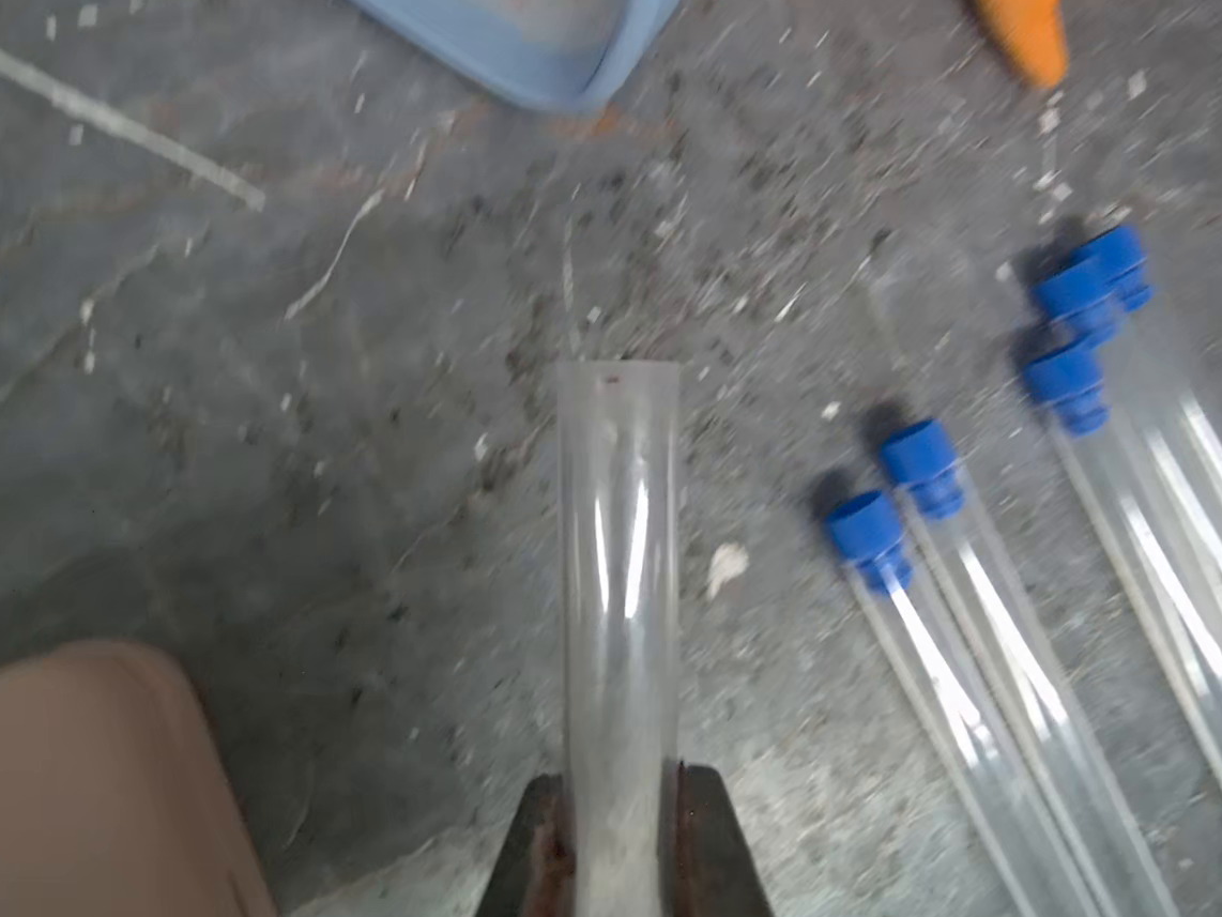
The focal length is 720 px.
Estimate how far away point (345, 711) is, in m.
0.147
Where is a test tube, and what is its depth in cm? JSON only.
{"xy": [899, 597], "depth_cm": 17.7}
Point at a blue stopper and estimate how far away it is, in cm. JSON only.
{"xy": [920, 459], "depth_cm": 17.1}
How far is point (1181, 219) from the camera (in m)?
0.216
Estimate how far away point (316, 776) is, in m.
0.144
